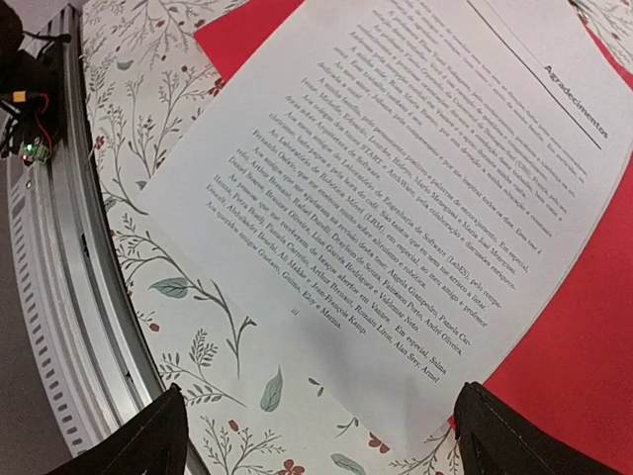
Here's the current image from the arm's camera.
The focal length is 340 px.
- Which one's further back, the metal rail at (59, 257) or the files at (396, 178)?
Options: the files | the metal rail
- the metal rail
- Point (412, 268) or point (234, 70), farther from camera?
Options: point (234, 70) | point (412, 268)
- point (234, 70)
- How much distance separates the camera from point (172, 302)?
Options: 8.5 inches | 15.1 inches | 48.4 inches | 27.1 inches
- 8.5 inches
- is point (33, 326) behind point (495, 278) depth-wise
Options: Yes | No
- Yes
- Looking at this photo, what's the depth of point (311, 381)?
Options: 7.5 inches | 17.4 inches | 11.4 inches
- 7.5 inches
